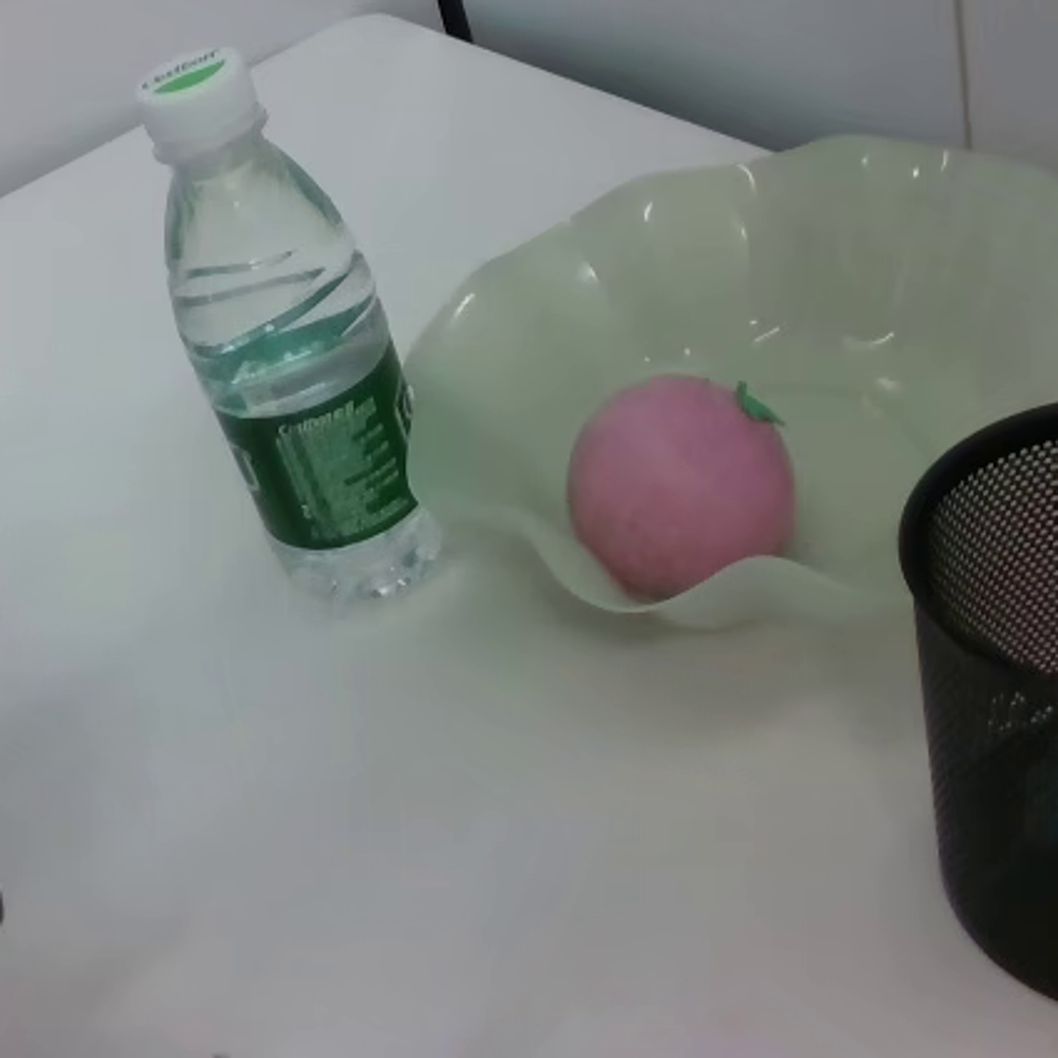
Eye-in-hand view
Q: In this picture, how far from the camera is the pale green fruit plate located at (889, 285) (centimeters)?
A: 49.3 centimeters.
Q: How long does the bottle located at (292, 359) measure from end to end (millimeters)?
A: 179 millimeters.
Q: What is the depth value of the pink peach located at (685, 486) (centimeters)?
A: 40.6 centimeters.
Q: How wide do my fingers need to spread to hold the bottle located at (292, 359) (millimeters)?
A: 58 millimeters.
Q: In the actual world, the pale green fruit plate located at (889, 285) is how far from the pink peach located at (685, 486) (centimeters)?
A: 13.9 centimeters.
